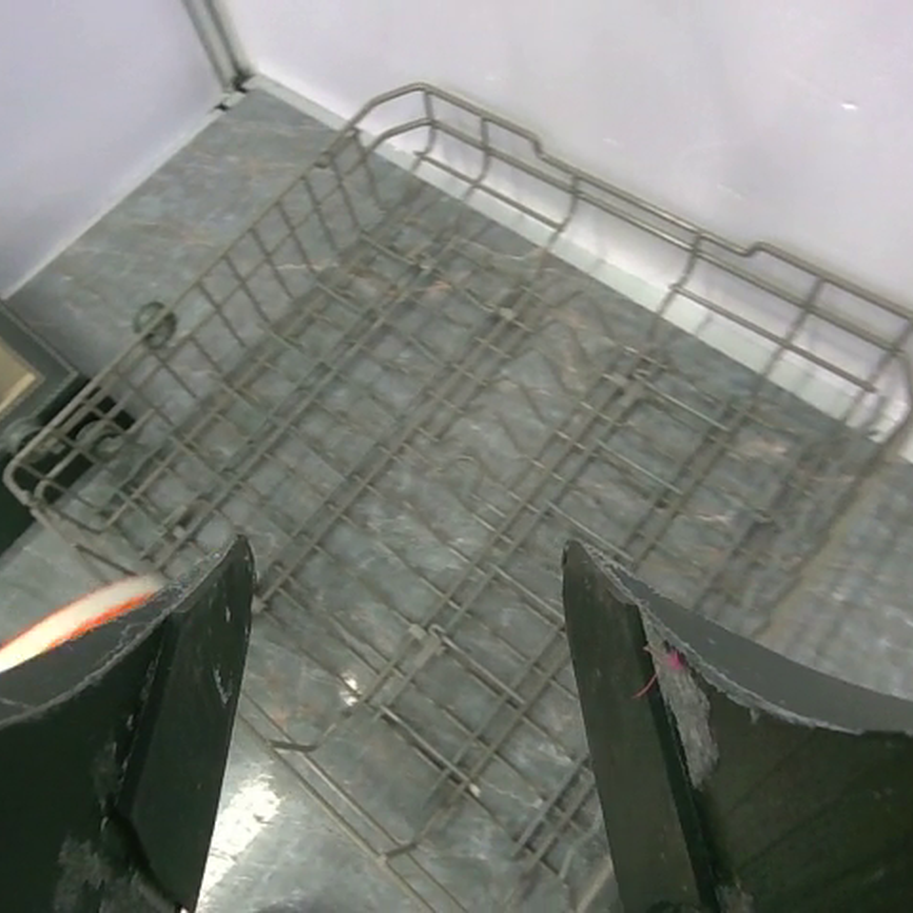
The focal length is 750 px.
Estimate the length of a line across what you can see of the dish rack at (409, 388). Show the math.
Real size ≈ 45.4 cm
Edge pixels: (264, 739), (630, 194)
Size in pixels = √((630 - 264)² + (739 - 194)²) = 656 px
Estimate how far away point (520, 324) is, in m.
0.587
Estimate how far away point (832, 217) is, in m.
0.434
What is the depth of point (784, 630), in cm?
46.5
